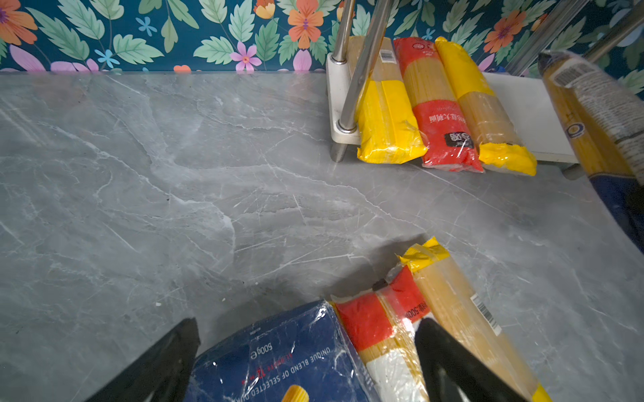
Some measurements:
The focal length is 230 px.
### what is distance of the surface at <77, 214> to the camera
29cm from the camera.

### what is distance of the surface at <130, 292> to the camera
25cm from the camera.

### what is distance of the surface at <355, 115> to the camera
31cm from the camera.

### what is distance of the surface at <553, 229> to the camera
37cm from the camera.

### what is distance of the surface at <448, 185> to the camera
39cm from the camera.

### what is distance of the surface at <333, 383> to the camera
18cm from the camera.

